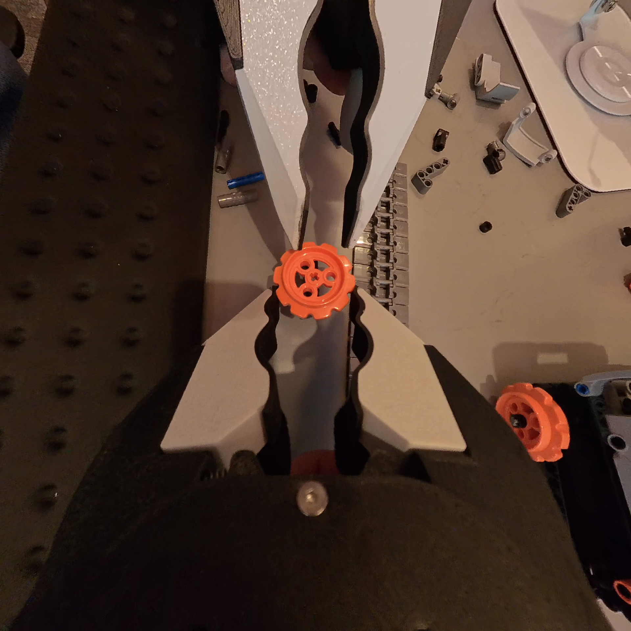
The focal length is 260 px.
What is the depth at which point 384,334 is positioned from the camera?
0.098 metres

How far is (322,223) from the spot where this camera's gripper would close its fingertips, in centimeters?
5.3

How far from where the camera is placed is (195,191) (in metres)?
0.152

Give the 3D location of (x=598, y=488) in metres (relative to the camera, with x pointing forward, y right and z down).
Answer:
(0.132, 0.141, 0.086)

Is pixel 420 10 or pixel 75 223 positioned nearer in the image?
pixel 420 10

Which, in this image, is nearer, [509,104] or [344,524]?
[344,524]

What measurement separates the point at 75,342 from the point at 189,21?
0.208 meters

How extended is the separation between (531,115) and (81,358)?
0.373m

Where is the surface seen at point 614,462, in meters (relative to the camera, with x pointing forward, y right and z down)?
(0.129, 0.146, 0.072)

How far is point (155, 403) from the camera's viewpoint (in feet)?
0.233

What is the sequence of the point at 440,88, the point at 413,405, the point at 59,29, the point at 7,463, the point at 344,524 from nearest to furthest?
the point at 344,524, the point at 413,405, the point at 7,463, the point at 59,29, the point at 440,88

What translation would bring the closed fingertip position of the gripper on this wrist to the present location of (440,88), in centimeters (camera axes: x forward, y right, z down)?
(6.4, 10.2, -17.0)

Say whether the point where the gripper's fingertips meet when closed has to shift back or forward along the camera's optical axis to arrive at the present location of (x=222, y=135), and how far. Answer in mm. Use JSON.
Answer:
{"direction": "forward", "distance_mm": 24}

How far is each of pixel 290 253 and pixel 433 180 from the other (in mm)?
141

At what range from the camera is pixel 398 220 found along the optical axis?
0.184m

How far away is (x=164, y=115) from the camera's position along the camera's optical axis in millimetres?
152

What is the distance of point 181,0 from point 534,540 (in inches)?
11.87

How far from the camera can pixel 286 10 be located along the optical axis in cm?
8.2

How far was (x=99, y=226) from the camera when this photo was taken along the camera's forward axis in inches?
5.25

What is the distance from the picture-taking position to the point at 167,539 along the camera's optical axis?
0.044 metres

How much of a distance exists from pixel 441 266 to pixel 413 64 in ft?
0.387

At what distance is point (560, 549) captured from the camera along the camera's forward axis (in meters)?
0.047

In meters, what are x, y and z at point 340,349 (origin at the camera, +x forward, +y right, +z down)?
(0.161, 0.015, 0.021)

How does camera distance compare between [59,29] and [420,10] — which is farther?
[59,29]

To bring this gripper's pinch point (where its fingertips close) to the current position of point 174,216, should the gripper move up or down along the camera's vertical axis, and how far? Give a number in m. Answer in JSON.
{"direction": "up", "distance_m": 0.039}

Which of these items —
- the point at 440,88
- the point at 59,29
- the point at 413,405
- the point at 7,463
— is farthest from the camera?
the point at 440,88

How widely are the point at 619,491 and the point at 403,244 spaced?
166 millimetres
